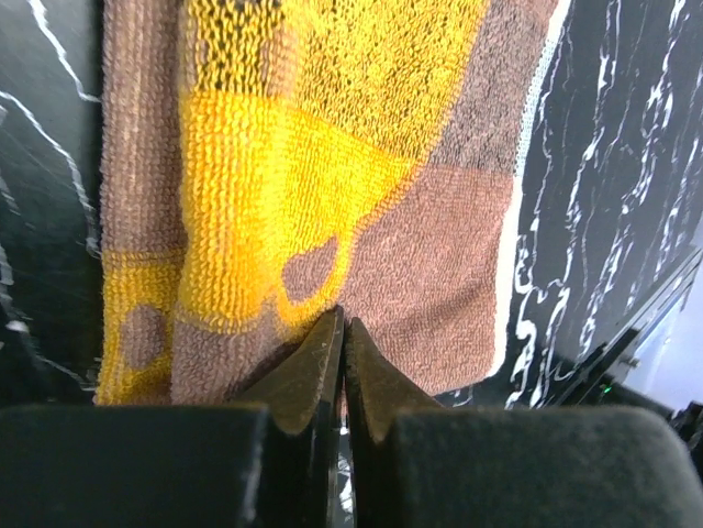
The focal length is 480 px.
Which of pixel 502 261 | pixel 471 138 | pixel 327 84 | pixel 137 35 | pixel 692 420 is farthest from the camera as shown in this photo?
pixel 692 420

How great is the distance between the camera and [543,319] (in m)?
0.29

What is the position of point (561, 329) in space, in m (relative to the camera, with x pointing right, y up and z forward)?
(0.145, -0.045, 0.325)

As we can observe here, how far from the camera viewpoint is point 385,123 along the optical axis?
0.447 ft

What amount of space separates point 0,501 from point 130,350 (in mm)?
78

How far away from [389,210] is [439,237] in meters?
0.03

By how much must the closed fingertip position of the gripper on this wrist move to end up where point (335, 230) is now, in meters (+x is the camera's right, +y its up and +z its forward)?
(-0.002, 0.030, -0.015)

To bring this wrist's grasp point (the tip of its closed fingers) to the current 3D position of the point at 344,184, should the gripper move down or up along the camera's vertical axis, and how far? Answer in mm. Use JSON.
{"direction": "up", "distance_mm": 42}

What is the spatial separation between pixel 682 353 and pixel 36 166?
2.540 feet

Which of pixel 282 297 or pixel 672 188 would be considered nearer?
pixel 282 297

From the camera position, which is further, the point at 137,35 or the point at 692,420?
the point at 692,420

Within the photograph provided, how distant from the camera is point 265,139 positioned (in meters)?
0.10

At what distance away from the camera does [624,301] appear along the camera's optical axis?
0.42 meters

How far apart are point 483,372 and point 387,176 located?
112 mm

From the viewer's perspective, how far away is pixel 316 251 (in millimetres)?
130

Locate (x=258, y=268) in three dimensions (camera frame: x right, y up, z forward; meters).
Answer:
(-0.021, -0.001, 0.106)

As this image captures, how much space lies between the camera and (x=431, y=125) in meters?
0.15

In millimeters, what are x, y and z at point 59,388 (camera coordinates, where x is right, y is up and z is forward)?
(-63, -27, 101)

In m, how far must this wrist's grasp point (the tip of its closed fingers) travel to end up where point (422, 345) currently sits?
0.04

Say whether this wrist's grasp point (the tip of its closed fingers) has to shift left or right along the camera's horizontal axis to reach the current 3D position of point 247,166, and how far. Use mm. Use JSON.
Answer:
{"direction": "left", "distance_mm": 18}

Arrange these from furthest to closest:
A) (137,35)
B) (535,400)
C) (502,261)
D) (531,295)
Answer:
(535,400) > (531,295) > (502,261) > (137,35)

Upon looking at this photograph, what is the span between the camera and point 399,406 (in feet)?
0.26

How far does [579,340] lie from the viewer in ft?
1.20

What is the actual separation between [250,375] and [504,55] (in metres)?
0.14

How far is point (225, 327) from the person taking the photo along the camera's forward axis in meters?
0.10

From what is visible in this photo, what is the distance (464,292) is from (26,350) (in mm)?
146

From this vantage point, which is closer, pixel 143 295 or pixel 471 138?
pixel 143 295
